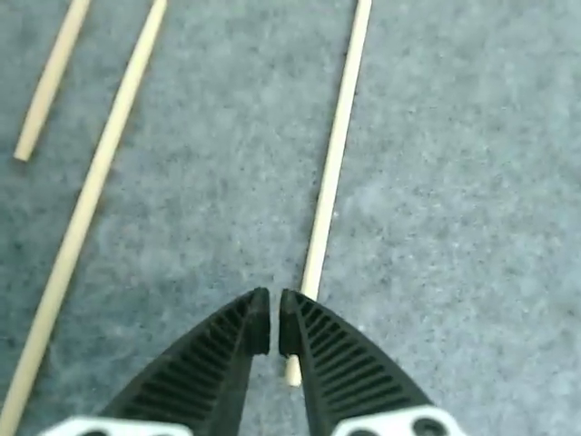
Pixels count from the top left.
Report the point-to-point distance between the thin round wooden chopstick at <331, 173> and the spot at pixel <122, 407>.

About 0.114 m, straight-line.

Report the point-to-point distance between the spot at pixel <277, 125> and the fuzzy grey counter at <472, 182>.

About 0.085 m, straight-line.

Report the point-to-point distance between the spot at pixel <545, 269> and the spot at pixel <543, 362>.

About 0.036 m, straight-line.

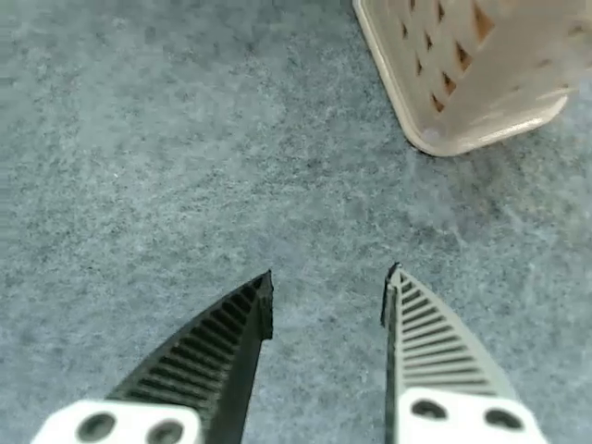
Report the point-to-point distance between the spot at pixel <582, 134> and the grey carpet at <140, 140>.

About 0.191 m, straight-line.

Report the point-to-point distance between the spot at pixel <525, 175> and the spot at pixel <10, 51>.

About 0.246 m, straight-line.

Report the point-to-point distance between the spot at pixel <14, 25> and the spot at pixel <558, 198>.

About 0.266 m, straight-line.

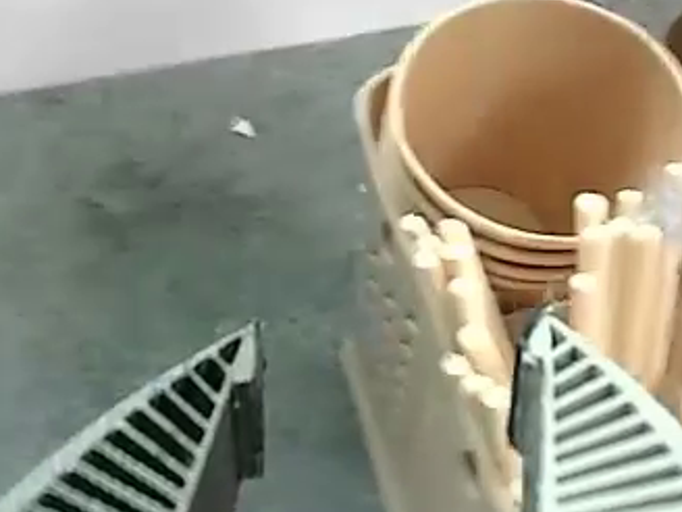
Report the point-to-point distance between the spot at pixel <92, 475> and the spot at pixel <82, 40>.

About 0.389 m, straight-line.

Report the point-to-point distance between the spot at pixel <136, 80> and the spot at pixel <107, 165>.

About 0.051 m, straight-line.

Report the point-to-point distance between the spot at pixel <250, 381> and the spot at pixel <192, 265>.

About 0.277 m, straight-line.

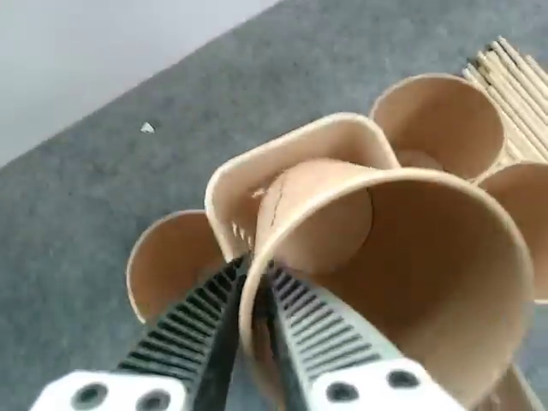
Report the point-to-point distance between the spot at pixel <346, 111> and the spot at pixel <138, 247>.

About 0.201 m, straight-line.

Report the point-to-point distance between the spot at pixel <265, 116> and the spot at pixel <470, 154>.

About 0.164 m, straight-line.

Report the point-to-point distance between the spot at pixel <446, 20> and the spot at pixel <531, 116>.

About 0.111 m, straight-line.

